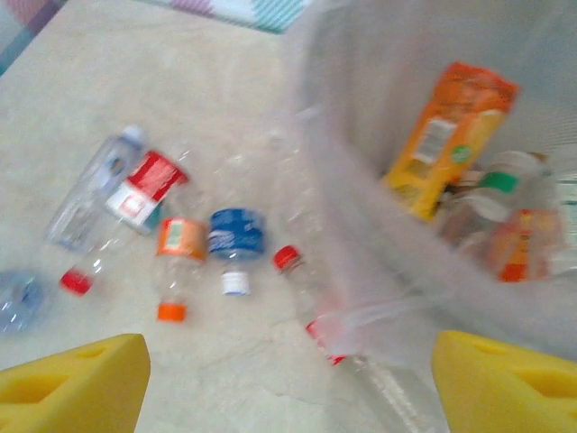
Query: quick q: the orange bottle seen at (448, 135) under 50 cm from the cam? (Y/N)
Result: Y
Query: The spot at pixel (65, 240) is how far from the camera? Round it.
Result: 43 cm
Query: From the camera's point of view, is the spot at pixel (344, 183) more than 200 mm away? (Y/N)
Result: N
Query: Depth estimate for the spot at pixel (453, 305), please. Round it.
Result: 12 cm
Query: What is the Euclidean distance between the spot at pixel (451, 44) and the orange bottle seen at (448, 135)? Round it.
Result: 7 cm
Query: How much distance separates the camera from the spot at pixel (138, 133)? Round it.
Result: 48 cm
